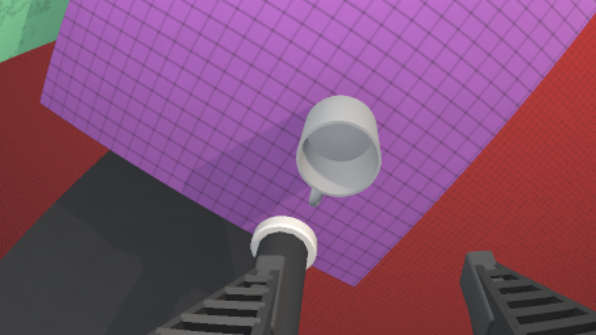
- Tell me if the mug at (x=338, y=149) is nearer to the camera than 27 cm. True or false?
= False
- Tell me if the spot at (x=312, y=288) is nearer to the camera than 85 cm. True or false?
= False
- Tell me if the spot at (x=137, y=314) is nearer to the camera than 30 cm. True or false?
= False
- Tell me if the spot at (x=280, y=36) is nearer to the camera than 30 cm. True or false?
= False
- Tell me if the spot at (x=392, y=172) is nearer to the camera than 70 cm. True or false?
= True
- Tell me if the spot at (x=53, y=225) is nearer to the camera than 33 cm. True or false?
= False
